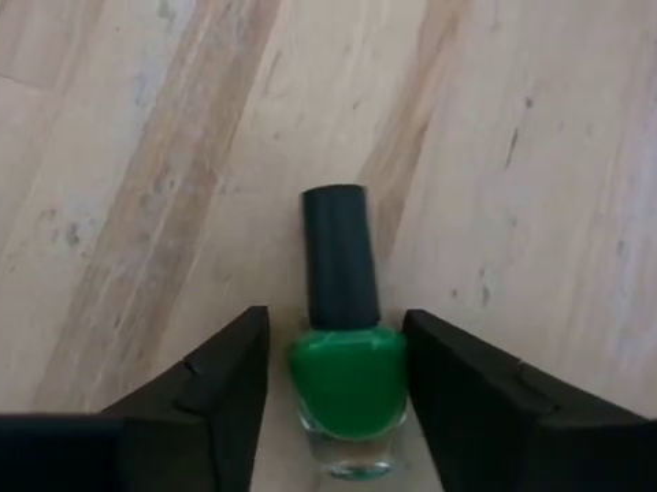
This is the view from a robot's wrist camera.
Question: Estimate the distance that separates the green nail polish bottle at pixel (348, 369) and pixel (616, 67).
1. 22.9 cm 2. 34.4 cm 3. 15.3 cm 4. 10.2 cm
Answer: 4

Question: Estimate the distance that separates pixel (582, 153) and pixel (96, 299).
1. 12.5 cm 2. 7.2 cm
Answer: 1

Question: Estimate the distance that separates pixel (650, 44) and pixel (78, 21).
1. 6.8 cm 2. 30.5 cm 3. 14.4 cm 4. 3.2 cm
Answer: 3

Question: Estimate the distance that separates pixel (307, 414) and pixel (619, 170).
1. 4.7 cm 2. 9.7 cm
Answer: 2

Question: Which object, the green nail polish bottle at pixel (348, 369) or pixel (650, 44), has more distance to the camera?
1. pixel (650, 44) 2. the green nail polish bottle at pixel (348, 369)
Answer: 1

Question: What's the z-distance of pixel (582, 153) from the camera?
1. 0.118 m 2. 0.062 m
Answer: 1

